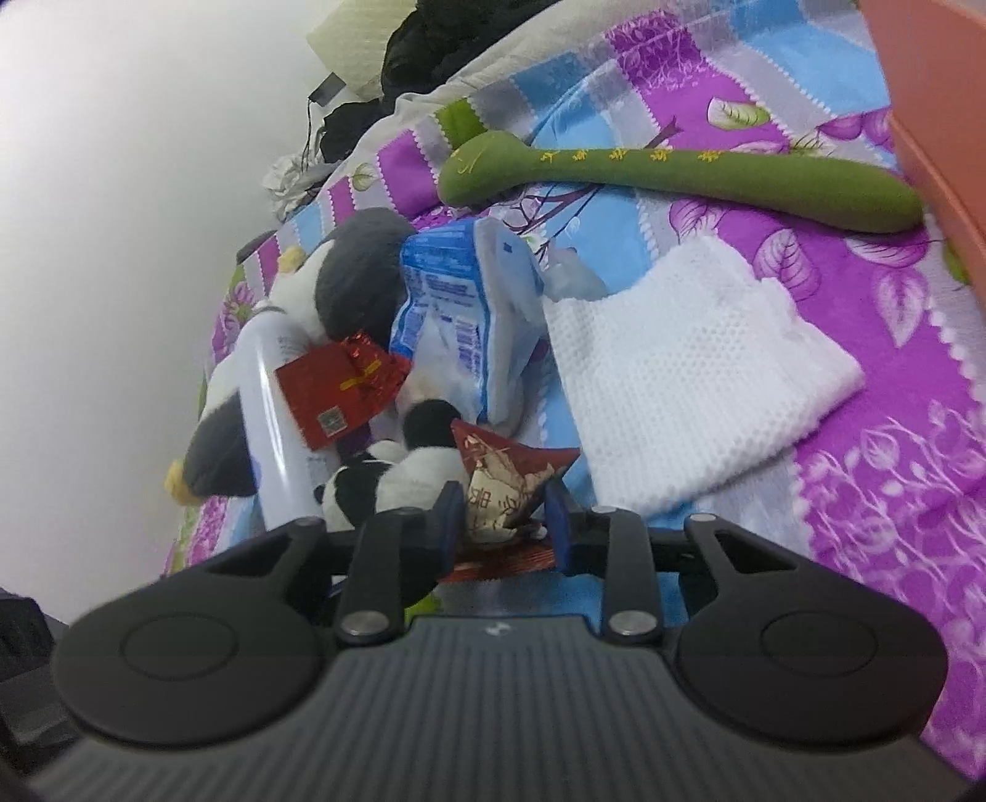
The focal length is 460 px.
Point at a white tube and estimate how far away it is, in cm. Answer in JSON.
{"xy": [289, 472], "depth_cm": 25.2}
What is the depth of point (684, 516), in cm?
15.3
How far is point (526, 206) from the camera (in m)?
0.357
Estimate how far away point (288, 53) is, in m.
1.439
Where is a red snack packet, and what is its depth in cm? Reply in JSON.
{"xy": [333, 388], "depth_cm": 28.0}
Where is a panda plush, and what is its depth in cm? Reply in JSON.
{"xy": [432, 452], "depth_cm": 20.0}
